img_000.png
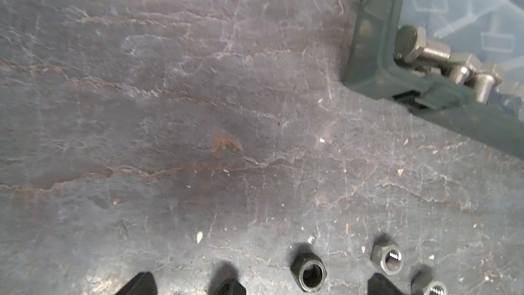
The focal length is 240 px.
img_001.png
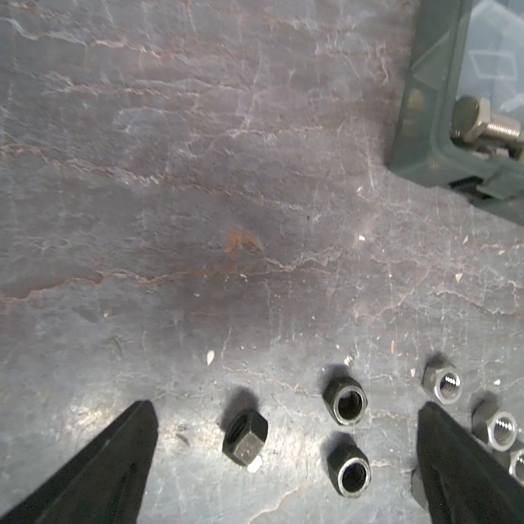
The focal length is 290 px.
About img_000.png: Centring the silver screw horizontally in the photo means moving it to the left.
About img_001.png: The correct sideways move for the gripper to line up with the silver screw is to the right.
